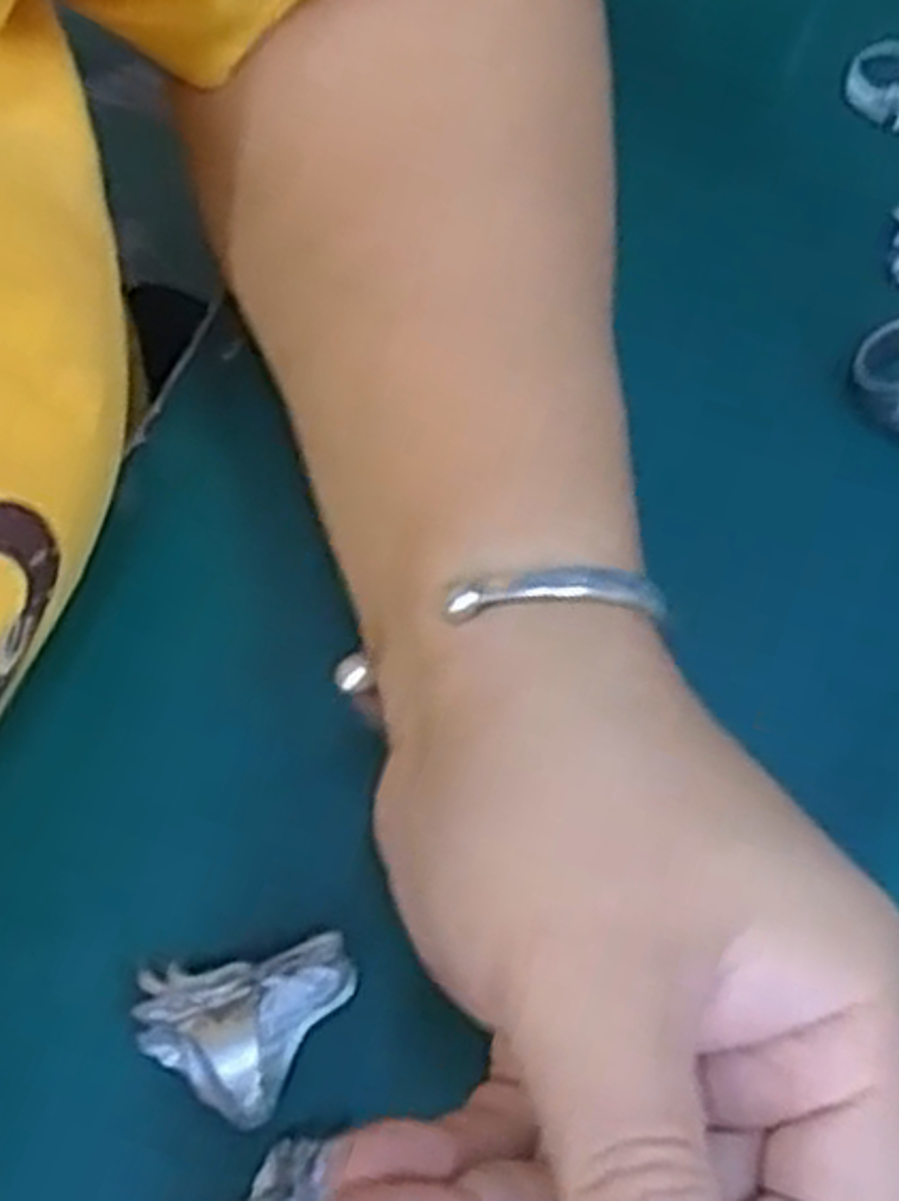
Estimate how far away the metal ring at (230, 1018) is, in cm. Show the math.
Endpoints: (136, 985), (357, 985)
Actual size ≈ 4.1 cm
Size in the image = 357 - 136 = 221 px
Focal length ≈ 1410 px
Distance = focal length · actual size / size in the image = 1410 · 4.1 / 221 = 26.2 cm
